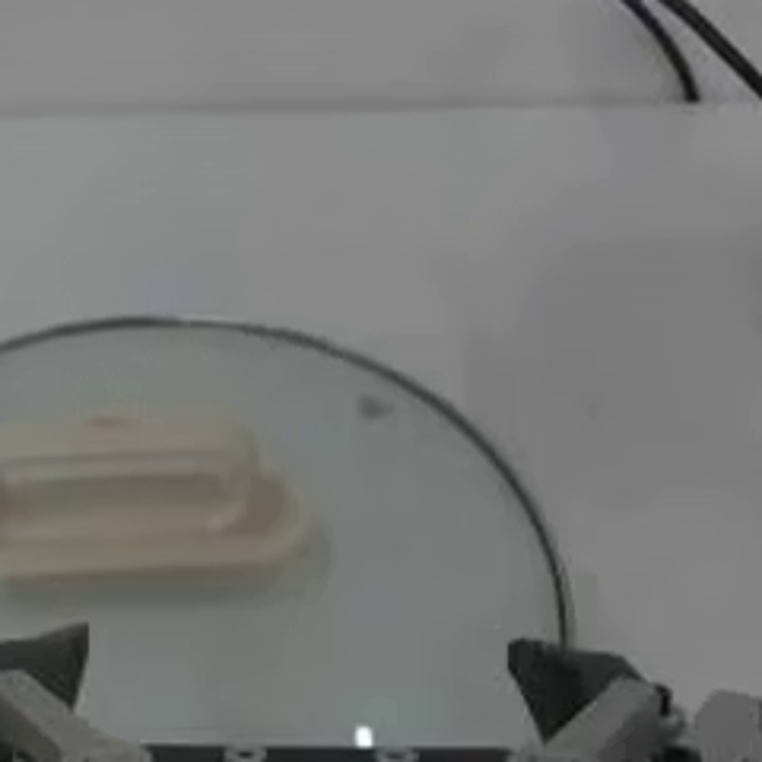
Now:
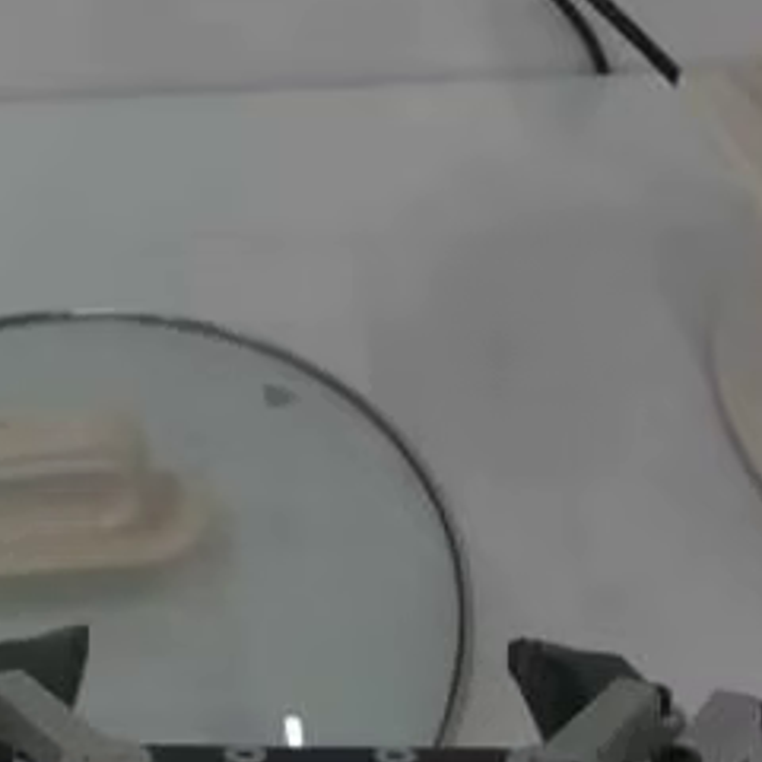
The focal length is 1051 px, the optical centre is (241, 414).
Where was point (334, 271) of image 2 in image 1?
[428, 287]
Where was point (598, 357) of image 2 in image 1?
[695, 381]
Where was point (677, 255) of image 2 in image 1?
out of view
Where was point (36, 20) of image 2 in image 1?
[137, 34]
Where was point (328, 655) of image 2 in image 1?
[427, 663]
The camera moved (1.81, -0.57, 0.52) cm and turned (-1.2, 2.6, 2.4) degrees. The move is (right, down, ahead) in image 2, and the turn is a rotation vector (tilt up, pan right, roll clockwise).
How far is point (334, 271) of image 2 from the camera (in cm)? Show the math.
Same point in image 1: (428, 287)
Lens distortion: small
Corrected for the turn = (428, 287) rotated by (1.2, -2.6, -2.4) degrees = (374, 259)
Parallax in x = 374 - 334 = 40 px
Pixels from centre = 374 - 241 = 133 px
Depth = (focal length × move right - pixels from centre × move ahead) / parallax = (1051 × 1.81 - 133 × 0.52) / 40 = (1902.31 - 69.16) / 40 = 1833.15 / 40 = 45.8 cm
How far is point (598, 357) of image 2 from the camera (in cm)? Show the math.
Same point in image 1: (695, 381)
Lens distortion: small
Corrected for the turn = (695, 381) rotated by (1.2, -2.6, -2.4) degrees = (638, 342)
Parallax in x = 638 - 598 = 40 px
Pixels from centre = 638 - 241 = 397 px
Depth = (focal length × move right - pixels from centre × move ahead) / parallax = (1051 × 1.81 - 397 × 0.52) / 40 = (1902.31 - 206.44) / 40 = 1695.87 / 40 = 42.4 cm
